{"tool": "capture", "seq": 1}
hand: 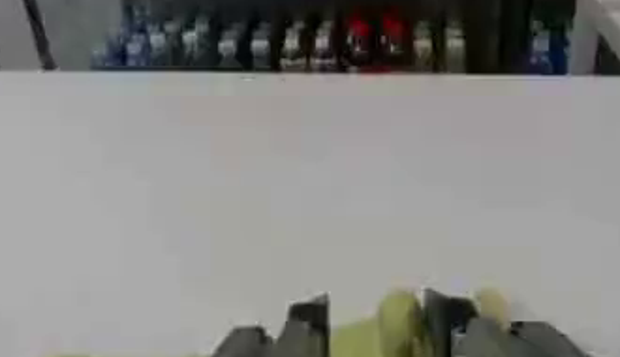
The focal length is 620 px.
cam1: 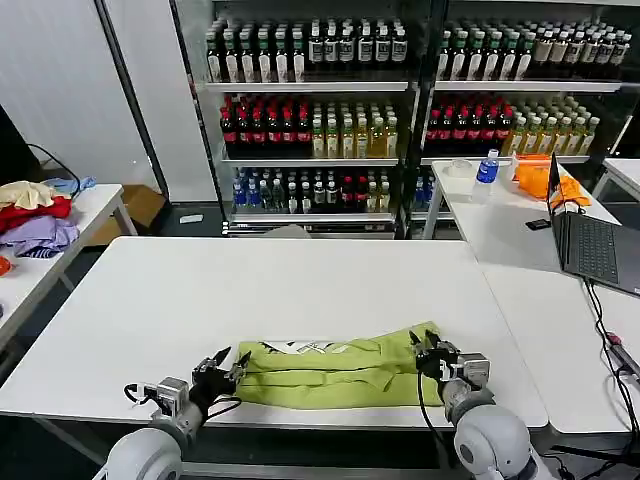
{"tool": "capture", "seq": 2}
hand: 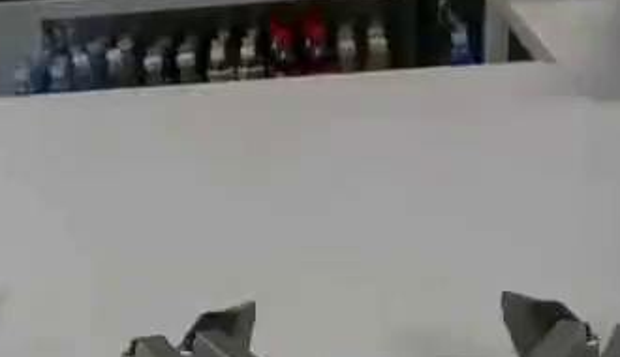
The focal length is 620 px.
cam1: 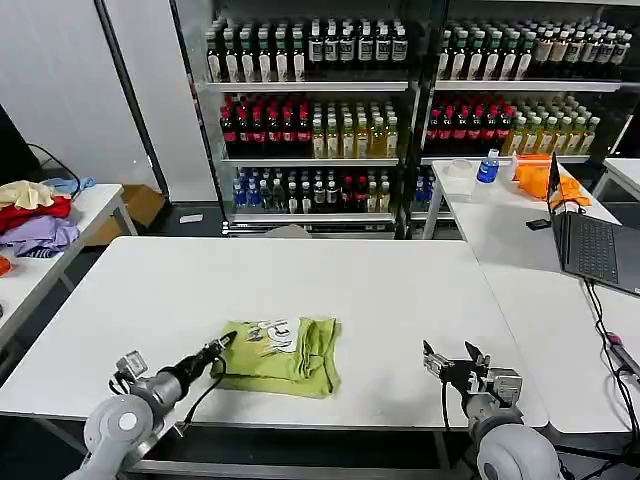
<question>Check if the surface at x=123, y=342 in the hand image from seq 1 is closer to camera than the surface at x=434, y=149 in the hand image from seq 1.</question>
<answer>Yes</answer>
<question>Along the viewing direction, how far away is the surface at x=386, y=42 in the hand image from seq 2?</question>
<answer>1395 mm</answer>
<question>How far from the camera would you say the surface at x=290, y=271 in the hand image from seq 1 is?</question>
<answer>363 mm</answer>
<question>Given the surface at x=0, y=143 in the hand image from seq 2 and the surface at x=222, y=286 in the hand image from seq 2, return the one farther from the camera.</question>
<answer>The surface at x=0, y=143 in the hand image from seq 2</answer>
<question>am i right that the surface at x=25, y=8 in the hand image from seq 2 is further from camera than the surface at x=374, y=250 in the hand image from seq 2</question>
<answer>Yes</answer>
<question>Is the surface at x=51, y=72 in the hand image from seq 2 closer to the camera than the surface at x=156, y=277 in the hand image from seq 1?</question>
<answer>No</answer>
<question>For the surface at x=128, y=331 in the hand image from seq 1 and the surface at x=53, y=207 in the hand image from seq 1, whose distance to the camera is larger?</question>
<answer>The surface at x=53, y=207 in the hand image from seq 1</answer>
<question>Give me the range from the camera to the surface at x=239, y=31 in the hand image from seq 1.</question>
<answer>1487 mm</answer>
